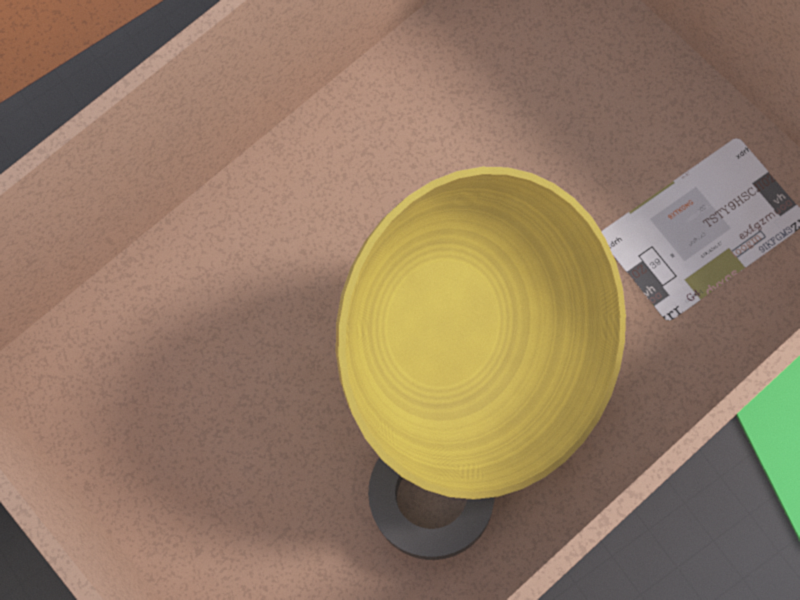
The surface at <139, 301> and the card at pixel <702, 229> are 27.1 centimetres apart.
Between the surface at <407, 80> and the surface at <447, 460>, the one that comes first in depth is the surface at <447, 460>.
The estimated distance from the bowl at pixel <481, 332> to the surface at <417, 58> is 15.3 centimetres.
From the lens, the bowl at pixel <481, 332> is about 57.3 centimetres away.
The z-distance from the camera to the card at pixel <702, 229> is 60.5 centimetres.
The surface at <490, 92> sits 63.1 centimetres from the camera.
The distance from the camera to the surface at <139, 301> is 60.8 centimetres.
